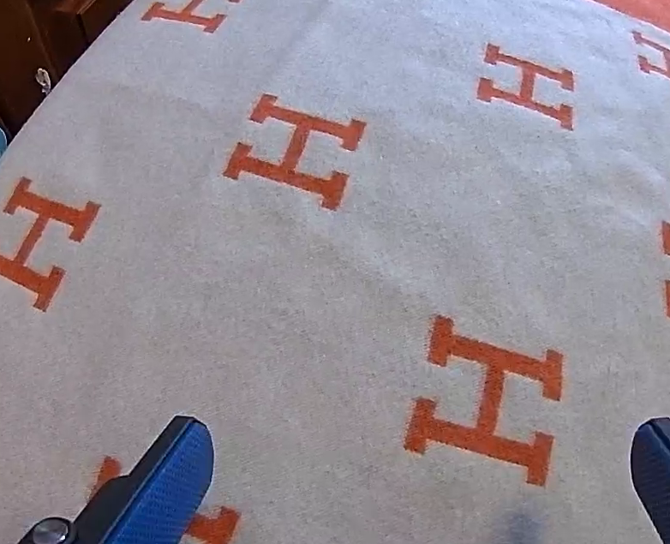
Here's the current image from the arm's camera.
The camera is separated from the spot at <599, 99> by 8.7 inches.
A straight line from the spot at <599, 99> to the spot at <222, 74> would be 6.9 inches long.
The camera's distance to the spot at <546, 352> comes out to 6.3 inches.
